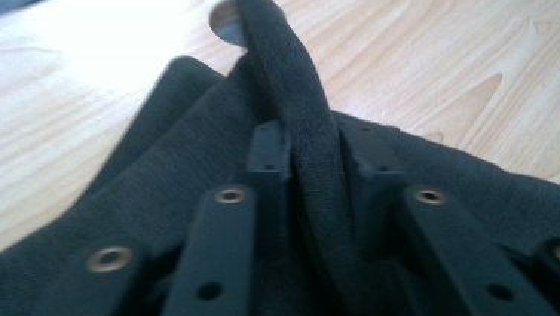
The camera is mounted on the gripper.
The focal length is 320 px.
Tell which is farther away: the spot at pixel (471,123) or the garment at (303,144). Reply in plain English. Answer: Comparing the garment at (303,144) and the spot at pixel (471,123), the more distant object is the spot at pixel (471,123).
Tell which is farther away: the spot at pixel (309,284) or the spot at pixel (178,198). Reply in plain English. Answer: Comparing the spot at pixel (178,198) and the spot at pixel (309,284), the more distant object is the spot at pixel (178,198).
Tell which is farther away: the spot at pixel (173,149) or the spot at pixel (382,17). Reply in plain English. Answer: Comparing the spot at pixel (382,17) and the spot at pixel (173,149), the more distant object is the spot at pixel (382,17).
